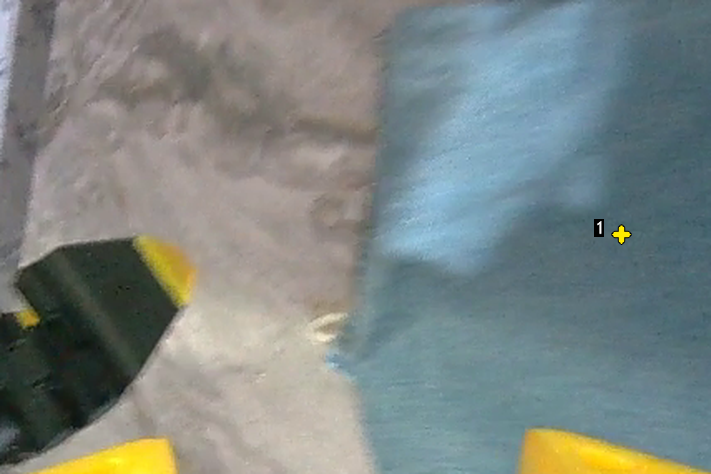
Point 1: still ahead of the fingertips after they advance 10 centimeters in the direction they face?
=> Yes.
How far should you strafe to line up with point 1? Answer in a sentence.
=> Seen from the wrist camera, point 1 is offset from the fingertips by 11.8 centimeters to the right.
